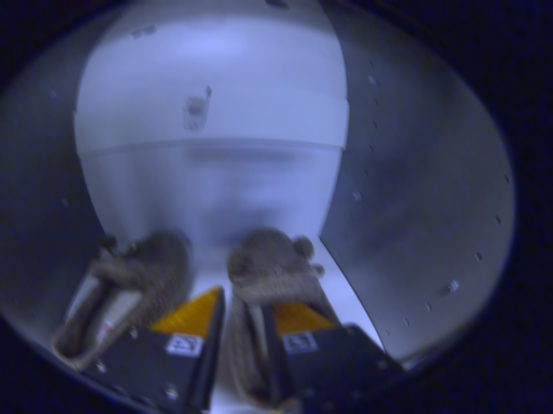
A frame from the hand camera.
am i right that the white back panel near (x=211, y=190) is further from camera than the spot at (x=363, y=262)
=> Yes.
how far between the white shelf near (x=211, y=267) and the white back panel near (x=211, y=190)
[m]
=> 0.110 meters.
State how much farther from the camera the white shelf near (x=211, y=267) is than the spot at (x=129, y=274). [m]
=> 0.111 meters.
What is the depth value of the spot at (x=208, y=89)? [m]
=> 0.155 meters.
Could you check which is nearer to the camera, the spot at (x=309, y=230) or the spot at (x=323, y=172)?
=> The spot at (x=323, y=172).
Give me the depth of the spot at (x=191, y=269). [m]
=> 0.199 meters.
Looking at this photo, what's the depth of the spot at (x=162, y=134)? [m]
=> 0.169 meters.
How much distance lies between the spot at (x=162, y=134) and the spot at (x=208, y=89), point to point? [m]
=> 0.079 meters.
